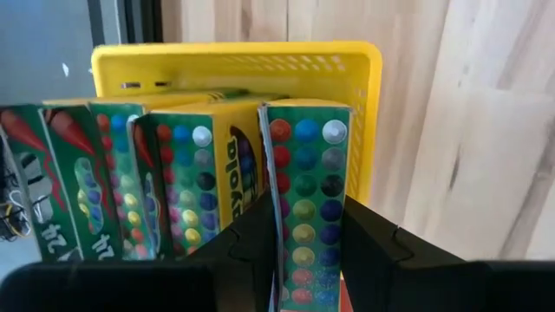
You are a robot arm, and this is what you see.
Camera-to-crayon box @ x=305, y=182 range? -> 8.4 cm.
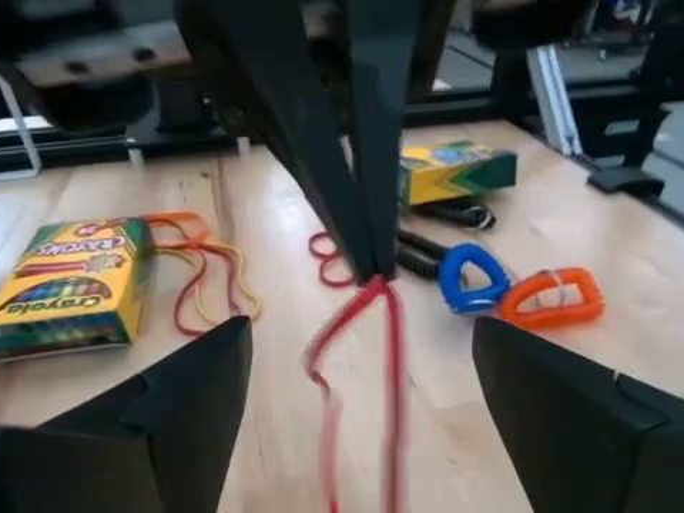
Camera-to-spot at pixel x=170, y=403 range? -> 6.5 cm.
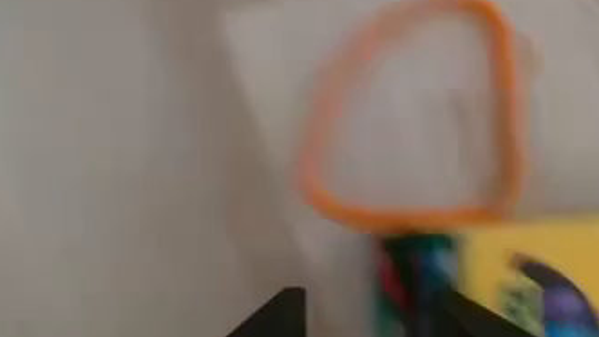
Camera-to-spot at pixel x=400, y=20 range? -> 14.4 cm.
